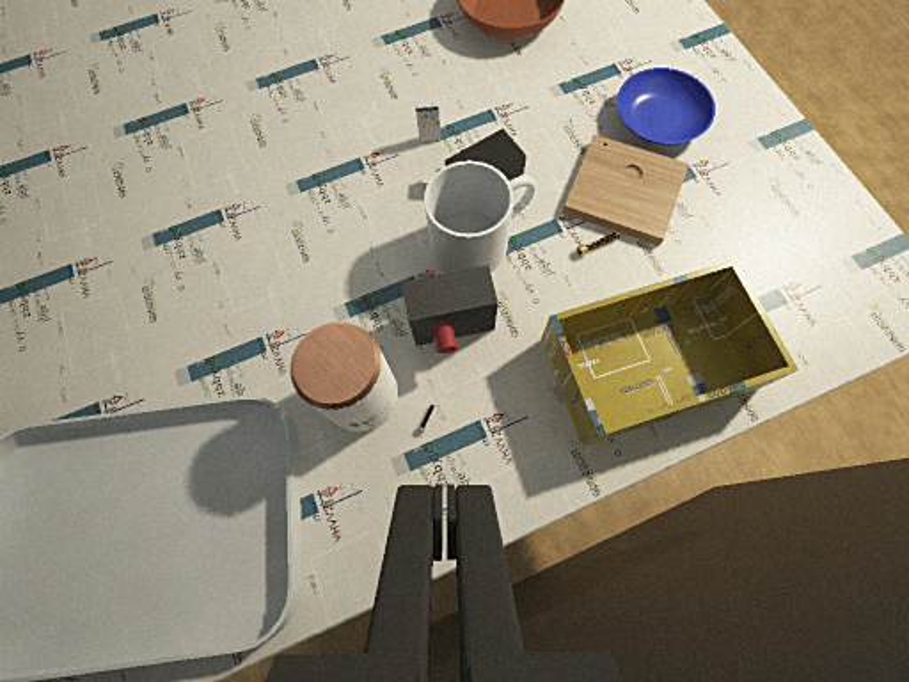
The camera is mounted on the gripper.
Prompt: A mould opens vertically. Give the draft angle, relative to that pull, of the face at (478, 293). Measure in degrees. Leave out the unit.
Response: 90

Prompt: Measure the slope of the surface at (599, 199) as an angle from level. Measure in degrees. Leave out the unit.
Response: 0

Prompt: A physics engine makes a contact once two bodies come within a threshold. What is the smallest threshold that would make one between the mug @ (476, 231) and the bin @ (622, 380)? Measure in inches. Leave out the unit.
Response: 3.6

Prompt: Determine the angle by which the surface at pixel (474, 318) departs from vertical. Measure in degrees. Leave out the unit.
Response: 0

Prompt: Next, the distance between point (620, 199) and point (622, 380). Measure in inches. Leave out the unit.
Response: 8.0

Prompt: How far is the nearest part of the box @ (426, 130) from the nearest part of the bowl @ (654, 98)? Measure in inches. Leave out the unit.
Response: 8.2

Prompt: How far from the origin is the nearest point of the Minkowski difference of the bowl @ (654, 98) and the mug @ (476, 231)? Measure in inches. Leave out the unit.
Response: 6.0

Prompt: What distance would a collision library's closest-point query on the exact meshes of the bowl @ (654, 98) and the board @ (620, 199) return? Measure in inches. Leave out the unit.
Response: 0.4

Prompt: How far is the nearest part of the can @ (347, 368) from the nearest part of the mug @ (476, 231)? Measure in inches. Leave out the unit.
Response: 4.8

